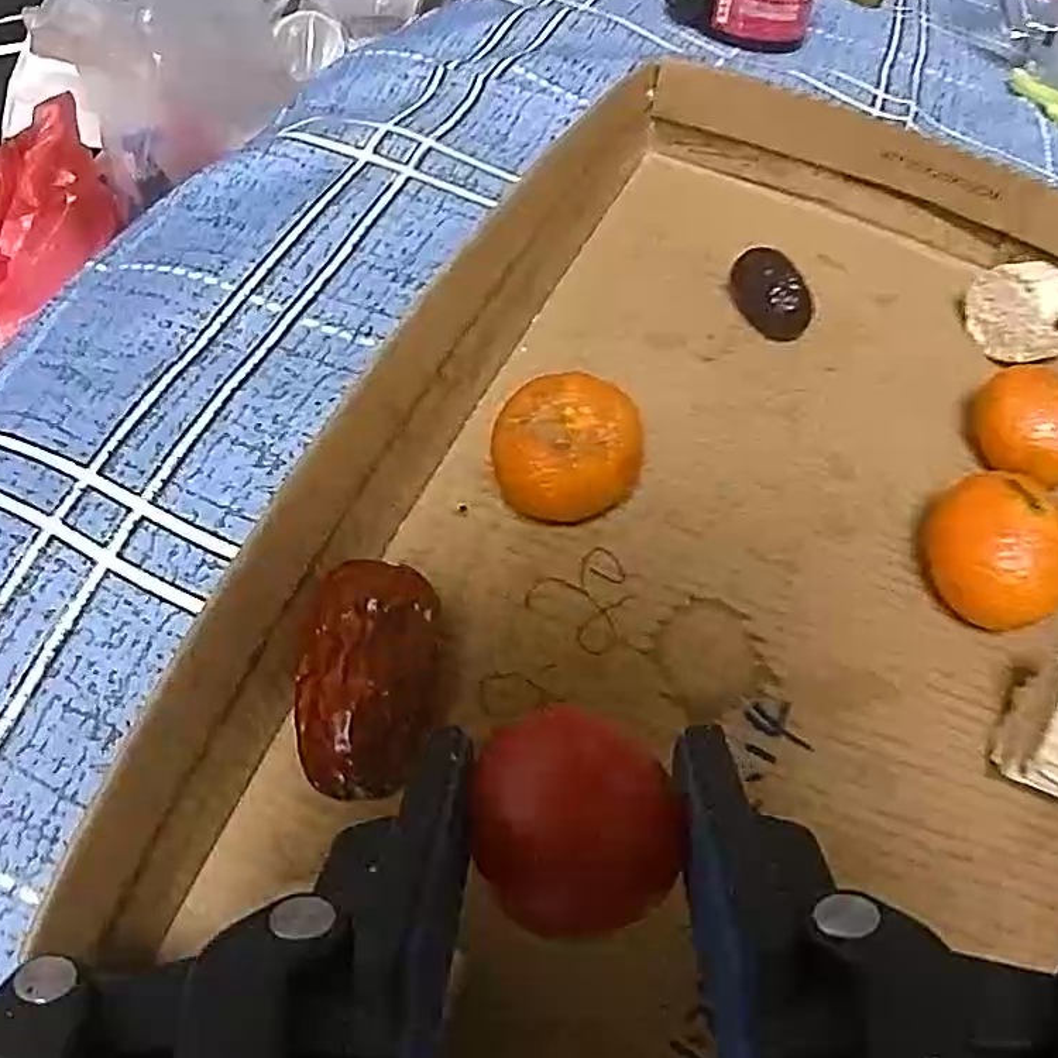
Can you tell me if the big dried date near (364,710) is narrow enough for a gripper that opens to 40 millimeters? -> Yes.
Horizontally in the photo, is the path from the red tomato near (576,818) to the big dried date to the right or to the left? -> left
